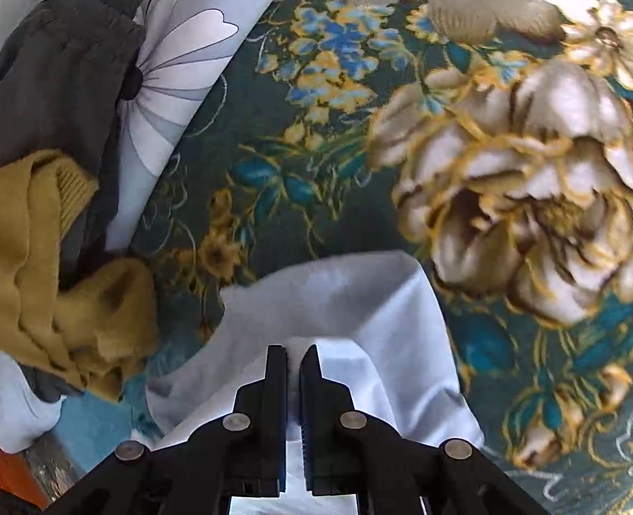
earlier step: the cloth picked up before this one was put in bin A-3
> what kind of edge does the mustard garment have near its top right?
it has a ribbed knit band with fine parallel ridges.
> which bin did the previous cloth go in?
bin A-3
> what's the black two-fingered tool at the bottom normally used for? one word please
gripping
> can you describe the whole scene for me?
a black two-fingered gripper is over a pale, crumpled piece of cloth lying on a dark green fabric with big flowers. on the left there's a pile with a mustard knit garment and some dark grey clothing, next to a pale fabric with a large white flower print.
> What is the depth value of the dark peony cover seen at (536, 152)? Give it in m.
0.174 m
